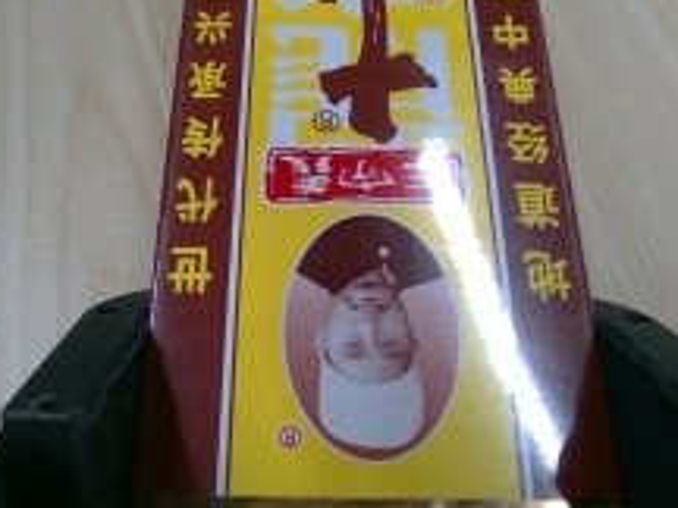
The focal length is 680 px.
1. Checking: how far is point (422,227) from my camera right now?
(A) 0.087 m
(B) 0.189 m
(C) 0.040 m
A
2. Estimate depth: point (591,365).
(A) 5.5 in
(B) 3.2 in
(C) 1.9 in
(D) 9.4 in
B
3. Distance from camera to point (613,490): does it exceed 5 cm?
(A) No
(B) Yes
B
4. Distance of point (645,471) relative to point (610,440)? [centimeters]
0.6 cm
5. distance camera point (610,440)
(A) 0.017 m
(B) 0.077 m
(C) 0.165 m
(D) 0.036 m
B
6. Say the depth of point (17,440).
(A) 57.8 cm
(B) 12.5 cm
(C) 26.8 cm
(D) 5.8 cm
D
